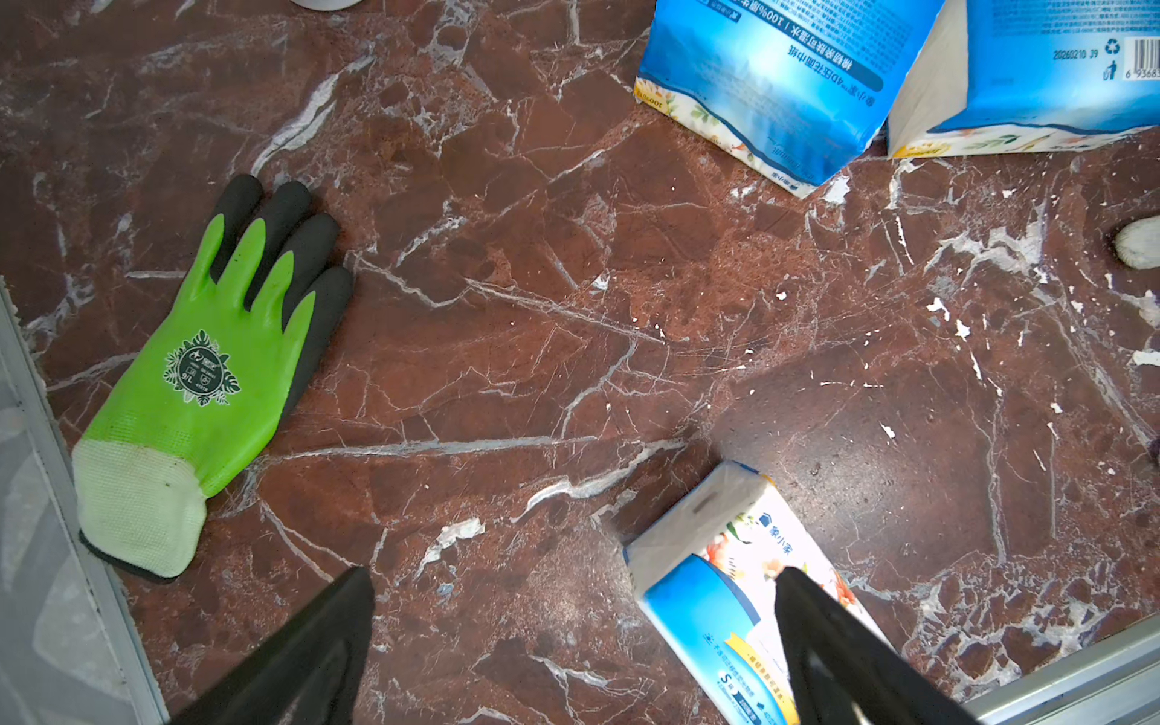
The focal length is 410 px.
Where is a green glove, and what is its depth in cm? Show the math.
Location: (207, 370)
Endpoints: (148, 340), (282, 418)
Apparent size = √((282 − 148)² + (418 − 340)²) = 155 px
Actual size ≈ 9.4 cm
Distance = focal length × actual size / apparent size = 410 × 9.4 / 155 = 24.9 cm
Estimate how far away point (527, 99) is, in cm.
27.7
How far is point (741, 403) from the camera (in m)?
0.277
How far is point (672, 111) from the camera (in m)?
0.264
